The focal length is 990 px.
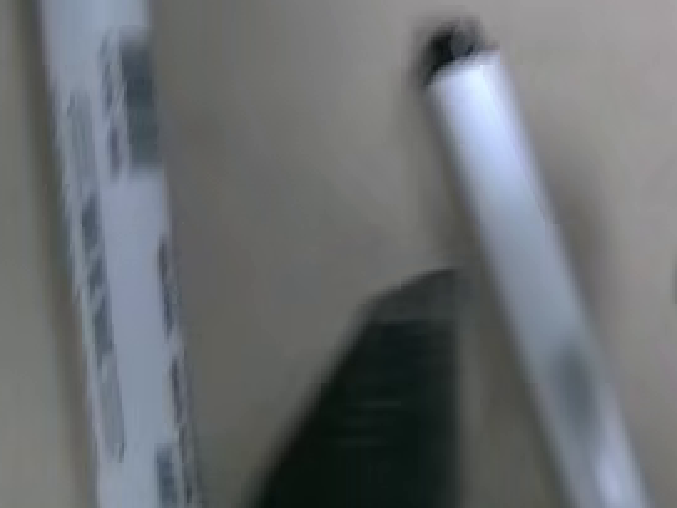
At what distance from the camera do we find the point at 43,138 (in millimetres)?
134

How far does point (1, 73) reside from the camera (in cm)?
13.5

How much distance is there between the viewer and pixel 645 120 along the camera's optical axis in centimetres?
12.1

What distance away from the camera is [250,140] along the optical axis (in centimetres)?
13.1

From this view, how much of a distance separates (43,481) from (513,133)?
0.251 feet

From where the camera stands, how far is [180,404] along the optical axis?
0.421ft

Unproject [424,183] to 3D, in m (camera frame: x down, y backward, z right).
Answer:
(-0.009, -0.127, 0.011)

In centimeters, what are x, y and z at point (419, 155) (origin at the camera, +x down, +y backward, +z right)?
(-1.3, -12.7, 1.1)

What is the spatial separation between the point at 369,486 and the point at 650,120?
7.1 cm

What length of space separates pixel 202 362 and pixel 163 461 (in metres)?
0.015

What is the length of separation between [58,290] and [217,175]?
0.025 meters

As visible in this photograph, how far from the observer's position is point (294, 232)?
5.15 inches

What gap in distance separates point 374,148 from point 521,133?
0.019 meters

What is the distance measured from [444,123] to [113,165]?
4.0 centimetres

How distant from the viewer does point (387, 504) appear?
6.9 cm

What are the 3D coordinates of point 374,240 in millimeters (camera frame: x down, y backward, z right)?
(-2, -129, 5)

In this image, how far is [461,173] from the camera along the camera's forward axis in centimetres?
12.0

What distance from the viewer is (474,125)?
0.118 m
